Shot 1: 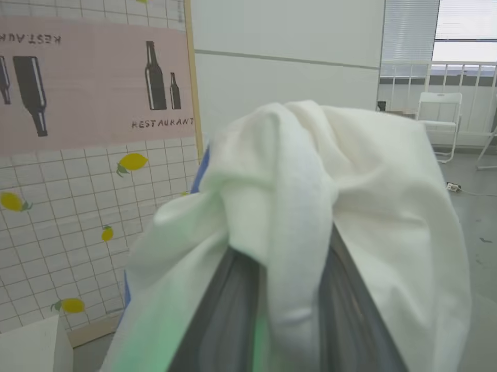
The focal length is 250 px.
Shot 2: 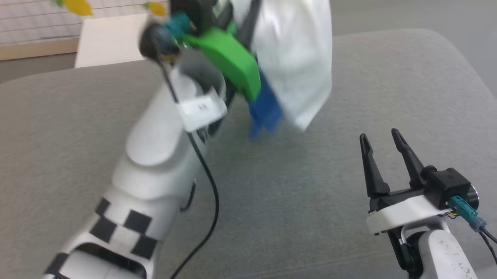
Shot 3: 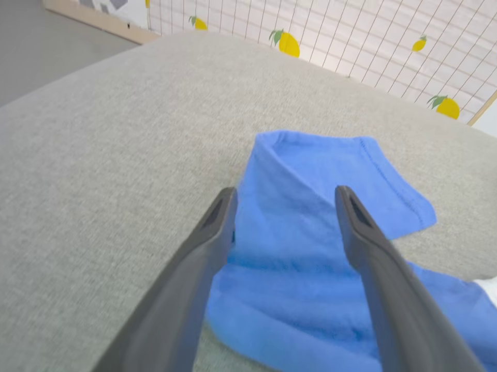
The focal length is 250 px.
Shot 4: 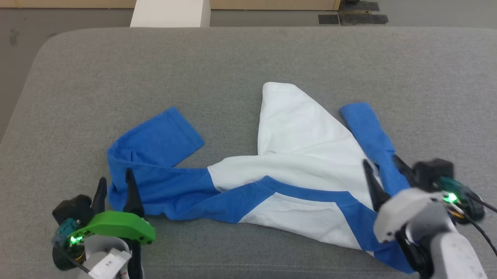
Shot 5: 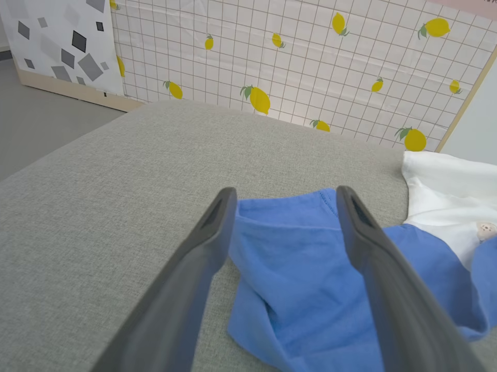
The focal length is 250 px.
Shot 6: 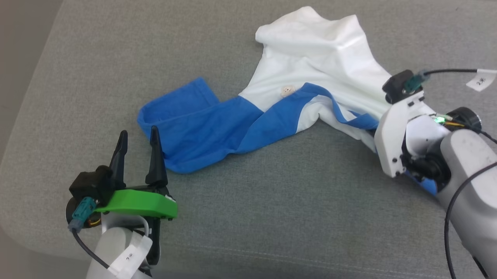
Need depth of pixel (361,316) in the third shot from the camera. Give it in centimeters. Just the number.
13.6
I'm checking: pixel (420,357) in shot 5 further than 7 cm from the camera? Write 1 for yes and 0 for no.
0
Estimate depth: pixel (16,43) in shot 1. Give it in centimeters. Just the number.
44.2
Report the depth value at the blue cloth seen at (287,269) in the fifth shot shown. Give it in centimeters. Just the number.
16.3
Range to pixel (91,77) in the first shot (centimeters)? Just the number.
50.7
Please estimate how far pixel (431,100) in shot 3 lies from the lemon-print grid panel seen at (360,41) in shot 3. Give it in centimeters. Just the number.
31.7
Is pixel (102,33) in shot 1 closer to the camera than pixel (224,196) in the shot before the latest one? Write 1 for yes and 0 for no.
0
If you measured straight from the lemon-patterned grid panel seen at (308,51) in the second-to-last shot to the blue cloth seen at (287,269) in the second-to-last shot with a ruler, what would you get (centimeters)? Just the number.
81.2
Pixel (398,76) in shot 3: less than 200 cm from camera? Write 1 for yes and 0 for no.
1
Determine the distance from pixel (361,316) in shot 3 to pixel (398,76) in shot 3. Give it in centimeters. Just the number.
88.0
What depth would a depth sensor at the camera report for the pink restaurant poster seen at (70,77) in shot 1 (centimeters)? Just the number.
49.3
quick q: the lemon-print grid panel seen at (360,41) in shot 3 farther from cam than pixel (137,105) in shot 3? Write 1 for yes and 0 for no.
1
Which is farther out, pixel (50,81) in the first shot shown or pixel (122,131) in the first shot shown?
pixel (122,131) in the first shot shown
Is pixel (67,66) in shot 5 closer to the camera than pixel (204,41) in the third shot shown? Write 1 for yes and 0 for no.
0
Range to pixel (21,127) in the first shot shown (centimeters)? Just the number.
48.4
